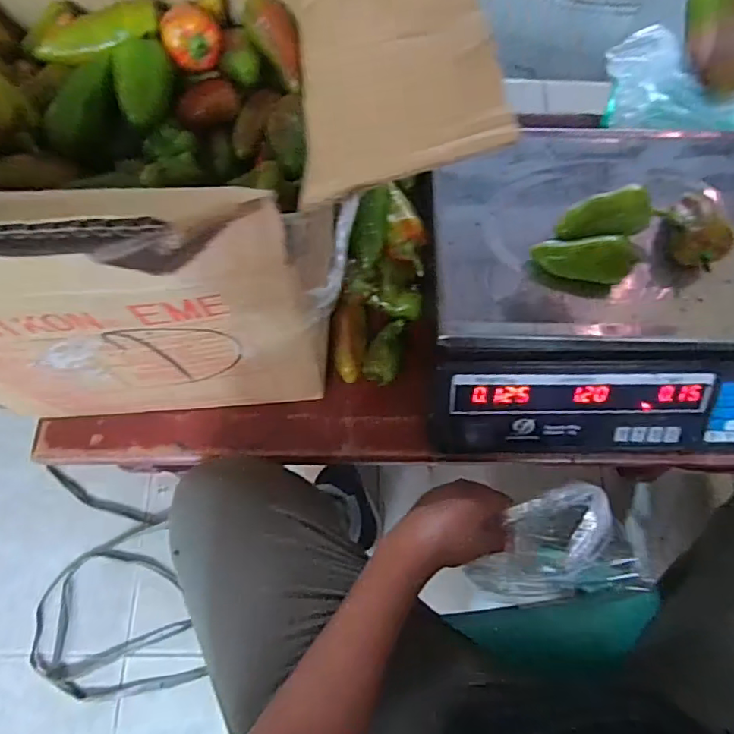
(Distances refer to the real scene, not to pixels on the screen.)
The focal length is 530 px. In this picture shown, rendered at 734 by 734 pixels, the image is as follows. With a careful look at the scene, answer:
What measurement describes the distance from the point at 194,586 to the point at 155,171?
12.48 inches

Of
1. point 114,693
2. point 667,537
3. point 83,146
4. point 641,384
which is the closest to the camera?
point 83,146

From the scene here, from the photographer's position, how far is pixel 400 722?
390 mm

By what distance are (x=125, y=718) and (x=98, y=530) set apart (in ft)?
1.05

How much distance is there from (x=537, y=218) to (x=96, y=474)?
2.569 feet

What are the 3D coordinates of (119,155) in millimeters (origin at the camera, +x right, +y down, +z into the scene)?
(-204, -175, 437)

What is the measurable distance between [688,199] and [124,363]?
1.651 ft

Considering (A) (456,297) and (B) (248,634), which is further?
(A) (456,297)

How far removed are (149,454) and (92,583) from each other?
20.02 inches

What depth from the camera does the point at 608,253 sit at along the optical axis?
45.6 centimetres

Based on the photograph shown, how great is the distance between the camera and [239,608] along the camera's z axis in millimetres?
419

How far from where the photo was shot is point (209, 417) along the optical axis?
21.46 inches

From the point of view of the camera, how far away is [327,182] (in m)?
0.26

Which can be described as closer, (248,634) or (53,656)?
(248,634)

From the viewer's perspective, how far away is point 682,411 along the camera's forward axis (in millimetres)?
497

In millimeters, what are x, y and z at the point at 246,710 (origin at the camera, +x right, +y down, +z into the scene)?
(-89, 254, 399)

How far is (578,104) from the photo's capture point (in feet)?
3.59

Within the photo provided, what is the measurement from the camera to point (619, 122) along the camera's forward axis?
0.55 meters

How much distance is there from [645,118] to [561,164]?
0.13m

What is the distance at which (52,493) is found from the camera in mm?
956

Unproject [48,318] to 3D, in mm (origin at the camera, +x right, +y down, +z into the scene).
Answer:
(-188, -29, 315)

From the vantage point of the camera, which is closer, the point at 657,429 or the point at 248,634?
the point at 248,634

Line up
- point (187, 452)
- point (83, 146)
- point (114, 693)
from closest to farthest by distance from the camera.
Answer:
1. point (83, 146)
2. point (187, 452)
3. point (114, 693)
